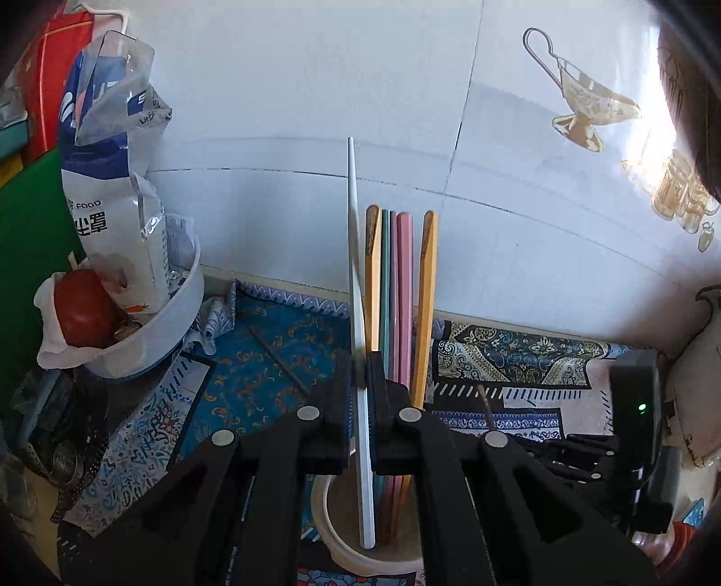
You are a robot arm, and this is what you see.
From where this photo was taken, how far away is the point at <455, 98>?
roughly 6.1 inches
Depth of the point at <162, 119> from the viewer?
roughly 4.8 inches
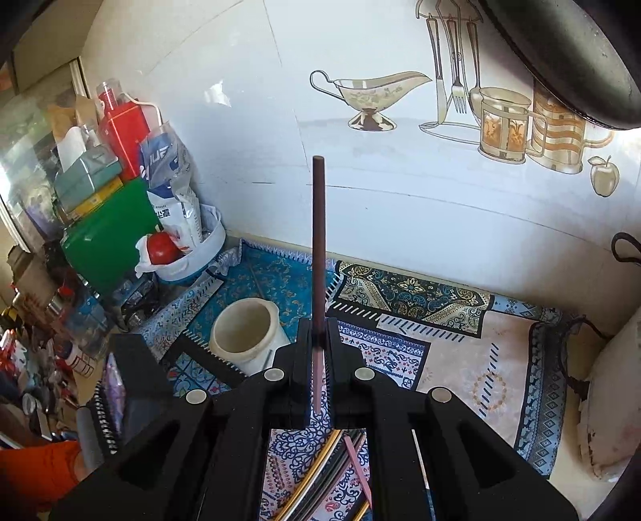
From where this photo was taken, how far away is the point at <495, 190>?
roughly 8.2 inches
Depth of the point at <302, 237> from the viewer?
roughly 17.5 inches
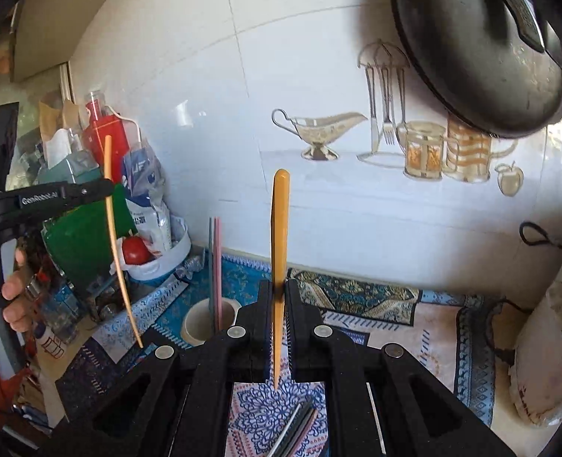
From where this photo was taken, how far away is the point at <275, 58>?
roughly 10.0 inches
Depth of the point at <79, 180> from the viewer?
roughly 15.9 inches
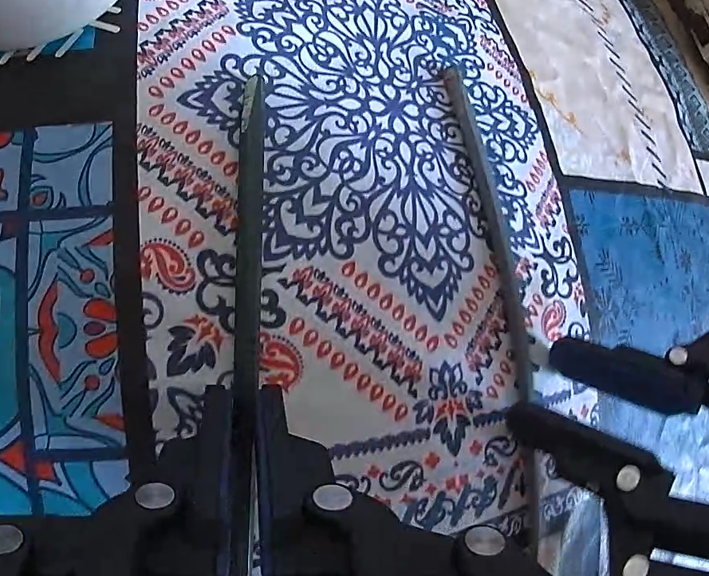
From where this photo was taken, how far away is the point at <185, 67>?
roughly 5.6 inches
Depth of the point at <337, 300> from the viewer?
roughly 5.7 inches
